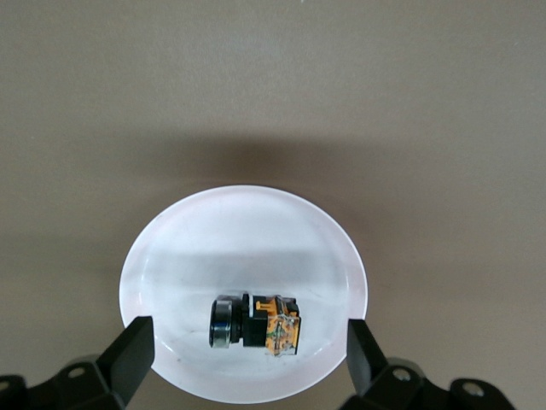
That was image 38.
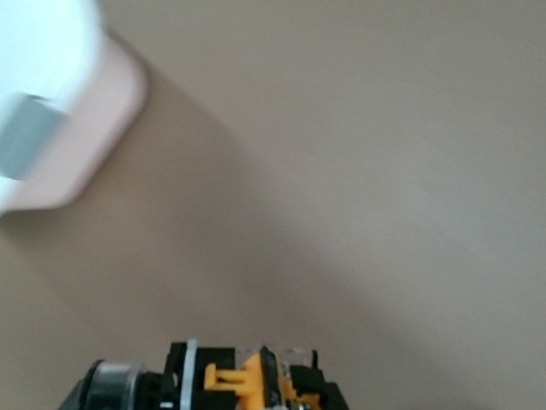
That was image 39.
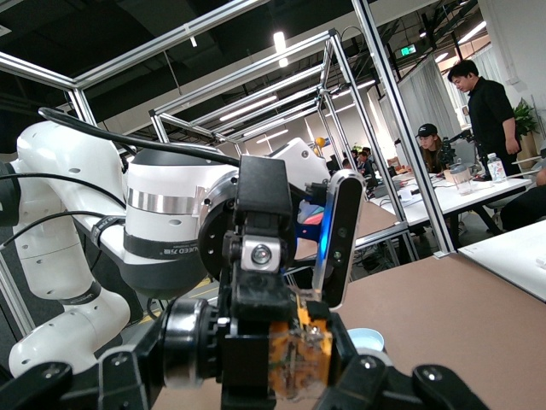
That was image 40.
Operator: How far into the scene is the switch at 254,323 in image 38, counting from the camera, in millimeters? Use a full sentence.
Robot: The depth of the switch at 254,323 in image 38 is 239 millimetres.
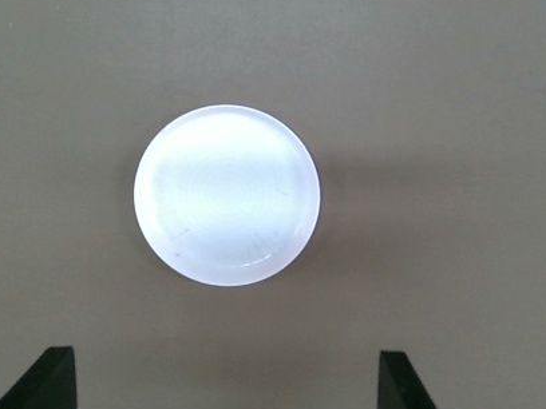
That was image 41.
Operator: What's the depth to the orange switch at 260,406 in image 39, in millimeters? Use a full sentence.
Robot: The estimated depth of the orange switch at 260,406 in image 39 from the camera is 120 millimetres.
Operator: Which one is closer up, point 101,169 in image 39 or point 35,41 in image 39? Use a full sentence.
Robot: Out of point 101,169 in image 39 and point 35,41 in image 39, closest to the camera is point 35,41 in image 39.
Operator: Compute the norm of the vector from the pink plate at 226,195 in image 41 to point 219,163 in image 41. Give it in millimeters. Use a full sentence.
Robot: The distance separating the pink plate at 226,195 in image 41 and point 219,163 in image 41 is roughly 34 millimetres.
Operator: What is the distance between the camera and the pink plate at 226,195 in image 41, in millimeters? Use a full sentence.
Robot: The pink plate at 226,195 in image 41 appears at a camera distance of 533 millimetres.
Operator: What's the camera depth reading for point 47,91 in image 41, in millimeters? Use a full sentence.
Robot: By my estimate, point 47,91 in image 41 is 506 millimetres from the camera.
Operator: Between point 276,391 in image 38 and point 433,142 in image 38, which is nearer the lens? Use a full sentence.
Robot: Of point 433,142 in image 38 and point 276,391 in image 38, nearest the camera position is point 433,142 in image 38.
